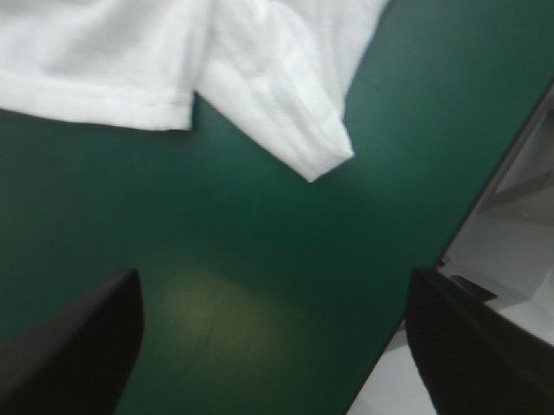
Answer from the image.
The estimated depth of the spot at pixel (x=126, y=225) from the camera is 24cm.
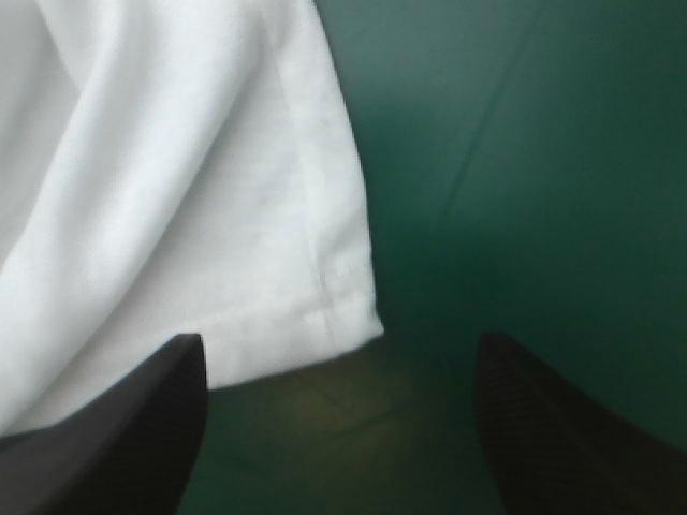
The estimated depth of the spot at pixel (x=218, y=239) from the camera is 15cm.
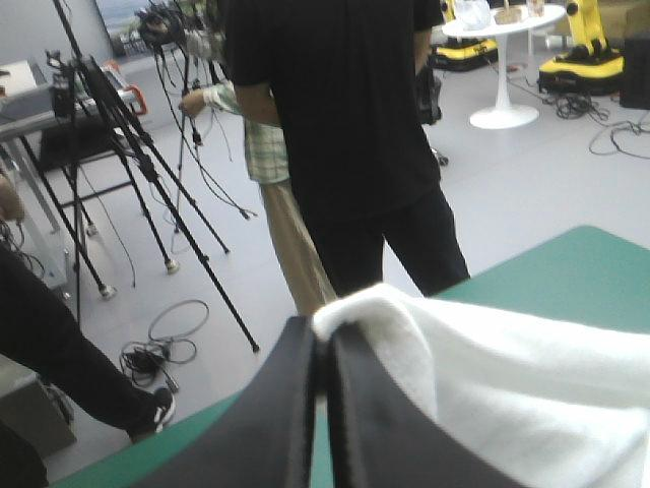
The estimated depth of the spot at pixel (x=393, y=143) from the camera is 112cm.
